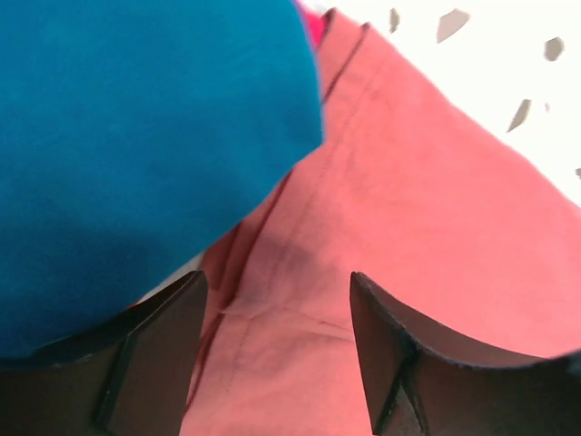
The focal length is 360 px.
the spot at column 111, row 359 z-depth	72 mm.
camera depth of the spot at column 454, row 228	215 mm.
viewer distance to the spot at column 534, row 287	252 mm.
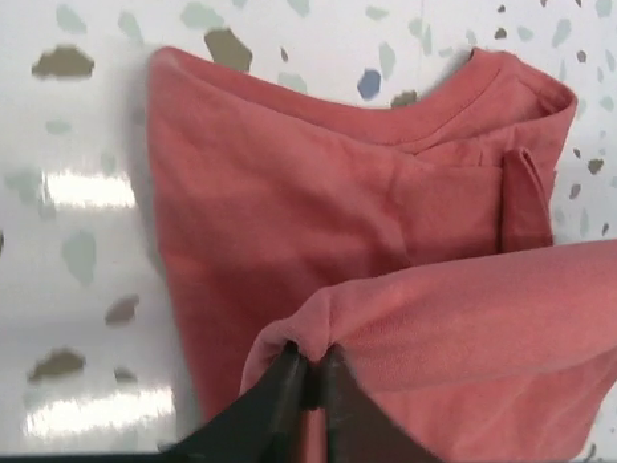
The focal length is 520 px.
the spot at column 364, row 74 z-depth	250 mm.
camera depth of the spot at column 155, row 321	207 mm.
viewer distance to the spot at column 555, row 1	318 mm.
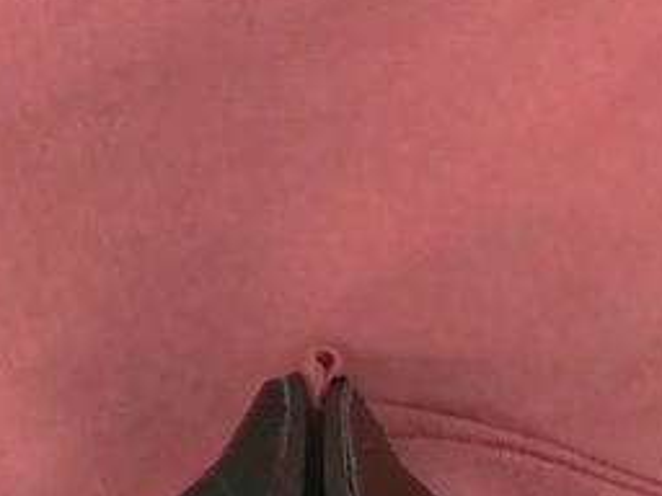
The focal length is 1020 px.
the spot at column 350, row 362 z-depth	157 mm.
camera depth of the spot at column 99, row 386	157 mm.
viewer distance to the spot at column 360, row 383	157 mm.
